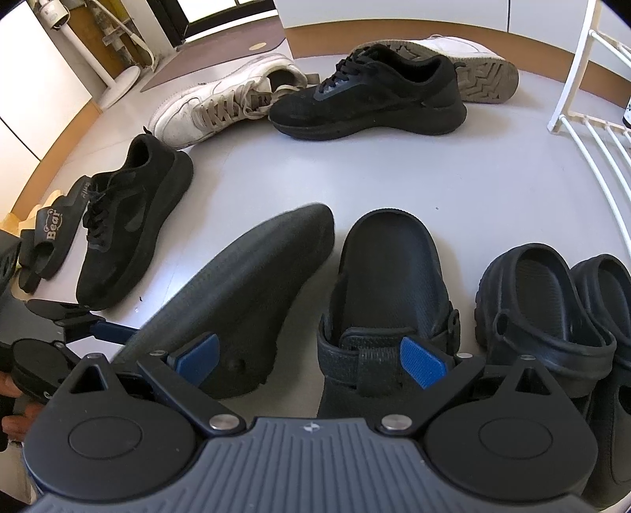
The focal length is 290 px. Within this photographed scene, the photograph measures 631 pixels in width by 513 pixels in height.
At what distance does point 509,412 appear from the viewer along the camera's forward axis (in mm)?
53

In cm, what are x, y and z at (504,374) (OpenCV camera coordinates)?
(6.1, 3.4, 7.4)

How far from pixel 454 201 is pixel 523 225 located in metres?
0.09

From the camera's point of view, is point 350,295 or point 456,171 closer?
point 350,295

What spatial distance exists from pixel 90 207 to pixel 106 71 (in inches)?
45.12

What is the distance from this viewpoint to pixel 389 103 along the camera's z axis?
337 mm

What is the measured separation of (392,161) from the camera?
36.5 centimetres

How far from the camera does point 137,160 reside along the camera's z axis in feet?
1.30

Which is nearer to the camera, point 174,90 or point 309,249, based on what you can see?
point 309,249

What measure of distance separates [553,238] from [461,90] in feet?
0.93

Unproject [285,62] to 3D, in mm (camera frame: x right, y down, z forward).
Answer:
(-49, -362, 420)

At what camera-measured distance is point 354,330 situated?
6.90 inches

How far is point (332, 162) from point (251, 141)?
6.45 inches

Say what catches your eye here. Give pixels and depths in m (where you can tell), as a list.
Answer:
- white shoe rack (592,130)
- dark clog (389,284): 0.260 m

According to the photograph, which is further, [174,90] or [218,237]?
[174,90]

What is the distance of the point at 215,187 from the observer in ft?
1.39

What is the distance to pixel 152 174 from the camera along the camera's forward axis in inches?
14.59

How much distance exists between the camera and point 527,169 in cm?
31.2
